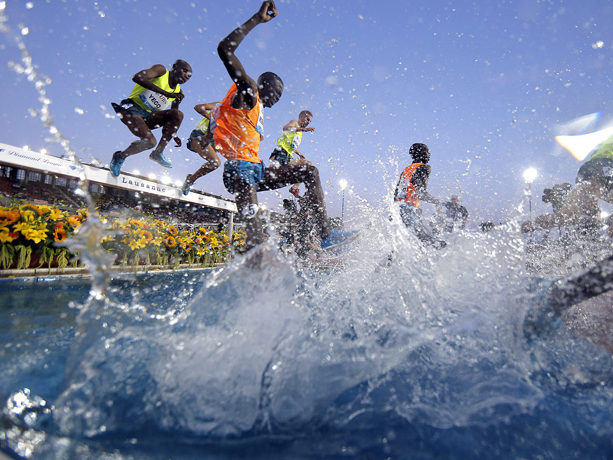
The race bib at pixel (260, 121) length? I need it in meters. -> ~0.26 m.
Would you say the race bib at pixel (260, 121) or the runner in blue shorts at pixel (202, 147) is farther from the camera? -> The runner in blue shorts.
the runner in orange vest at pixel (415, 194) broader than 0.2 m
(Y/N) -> Y.
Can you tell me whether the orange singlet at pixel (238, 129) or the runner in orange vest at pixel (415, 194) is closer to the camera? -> The orange singlet.
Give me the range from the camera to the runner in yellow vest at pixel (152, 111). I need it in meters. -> ~3.50 m.
